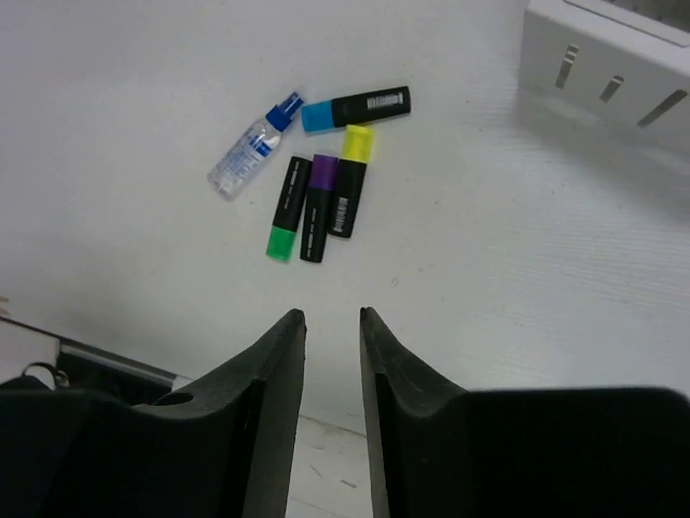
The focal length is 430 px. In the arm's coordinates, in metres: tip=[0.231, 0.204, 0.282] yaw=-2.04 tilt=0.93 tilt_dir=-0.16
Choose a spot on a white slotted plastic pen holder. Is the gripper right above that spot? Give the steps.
White slotted plastic pen holder: pixel (615, 56)
Where the gripper would land: (447, 280)
Offset right in the image ≈ 0.110 m
Offset up in the image ≈ 0.126 m
Image right, in the arm's axes = (cos(yaw), sin(yaw)) = (cos(-2.04), sin(-2.04)) = (-0.452, -0.892)
Image up, in the arm's axes = (-sin(yaw), cos(yaw)) = (0.892, -0.452)
Move = offset right × image right + offset up × image up = 0.110 × (-0.452, -0.892) + 0.126 × (0.892, -0.452) = (0.063, -0.155) m
New position = tip + move = (0.231, 0.204) + (0.063, -0.155) = (0.294, 0.049) m
Length of the move = √(0.063² + (-0.155)²) = 0.167 m
Lined up (within 0.02 m)? 0.167 ≥ 0.02, so no
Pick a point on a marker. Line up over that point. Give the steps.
Marker: pixel (362, 108)
Where the gripper would land: (447, 280)
Offset right in the image ≈ -0.070 m
Offset up in the image ≈ 0.157 m
Image right, in the arm's axes = (cos(yaw), sin(yaw)) = (cos(-2.04), sin(-2.04)) = (-0.452, -0.892)
Image up, in the arm's axes = (-sin(yaw), cos(yaw)) = (0.892, -0.452)
Move = offset right × image right + offset up × image up = -0.070 × (-0.452, -0.892) + 0.157 × (0.892, -0.452) = (0.172, -0.009) m
New position = tip + move = (0.231, 0.204) + (0.172, -0.009) = (0.403, 0.195) m
Length of the move = √(0.172² + (-0.009)²) = 0.172 m
Lined up before moving (within 0.02 m)? 0.172 ≥ 0.02, so no
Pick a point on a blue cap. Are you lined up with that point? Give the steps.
Blue cap: pixel (317, 116)
Where the gripper would land: (447, 280)
Offset right in the image ≈ -0.115 m
Offset up in the image ≈ 0.157 m
Image right, in the arm's axes = (cos(yaw), sin(yaw)) = (cos(-2.04), sin(-2.04)) = (-0.452, -0.892)
Image up, in the arm's axes = (-sin(yaw), cos(yaw)) = (0.892, -0.452)
Move = offset right × image right + offset up × image up = -0.115 × (-0.452, -0.892) + 0.157 × (0.892, -0.452) = (0.192, 0.032) m
New position = tip + move = (0.231, 0.204) + (0.192, 0.032) = (0.423, 0.236) m
Length of the move = √(0.192² + 0.032²) = 0.195 m
Lined up (within 0.02 m)? 0.195 ≥ 0.02, so no
